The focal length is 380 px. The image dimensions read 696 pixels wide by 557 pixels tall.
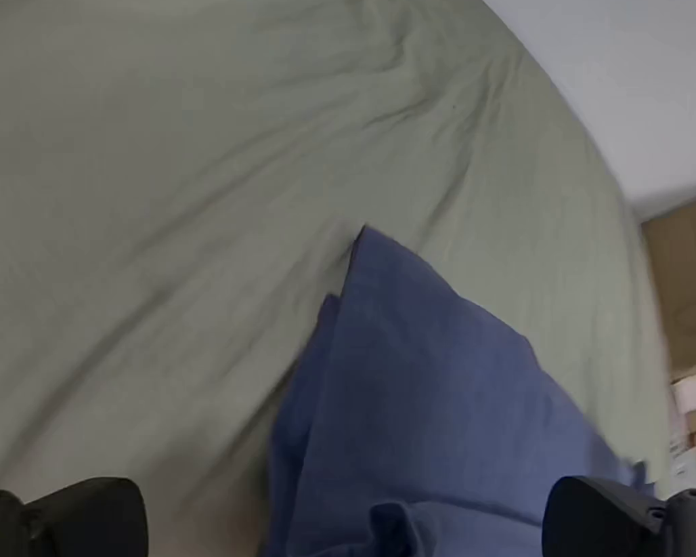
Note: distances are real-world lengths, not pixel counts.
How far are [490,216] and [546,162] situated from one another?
26.8 cm

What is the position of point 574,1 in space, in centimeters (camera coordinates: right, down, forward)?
(57.5, -72.3, 71.3)

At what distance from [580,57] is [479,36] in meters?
0.53

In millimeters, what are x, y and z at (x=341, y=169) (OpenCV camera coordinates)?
(-4, -61, 211)

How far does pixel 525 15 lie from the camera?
2.613 feet

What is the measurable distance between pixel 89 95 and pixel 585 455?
435 millimetres

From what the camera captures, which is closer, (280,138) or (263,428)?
(263,428)

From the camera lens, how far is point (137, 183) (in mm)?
137

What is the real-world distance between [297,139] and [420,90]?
0.564ft

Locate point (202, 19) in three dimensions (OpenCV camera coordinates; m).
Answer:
(-0.087, -0.160, 0.192)

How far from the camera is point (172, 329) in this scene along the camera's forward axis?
12.6 centimetres

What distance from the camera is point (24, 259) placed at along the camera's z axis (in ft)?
0.33

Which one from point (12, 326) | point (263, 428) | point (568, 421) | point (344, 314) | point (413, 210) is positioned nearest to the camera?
point (12, 326)

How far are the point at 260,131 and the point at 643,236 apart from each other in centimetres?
140.8

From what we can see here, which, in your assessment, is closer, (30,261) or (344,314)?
(30,261)

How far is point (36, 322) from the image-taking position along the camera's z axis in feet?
0.32

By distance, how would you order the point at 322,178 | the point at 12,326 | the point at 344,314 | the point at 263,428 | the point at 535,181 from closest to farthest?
the point at 12,326 → the point at 263,428 → the point at 344,314 → the point at 322,178 → the point at 535,181

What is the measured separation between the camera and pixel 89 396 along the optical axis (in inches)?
3.97

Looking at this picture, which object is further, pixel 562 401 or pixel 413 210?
pixel 562 401

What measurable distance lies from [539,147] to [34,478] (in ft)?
1.99

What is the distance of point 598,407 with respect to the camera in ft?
1.16

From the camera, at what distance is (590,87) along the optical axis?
878mm

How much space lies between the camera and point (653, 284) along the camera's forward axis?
0.96m
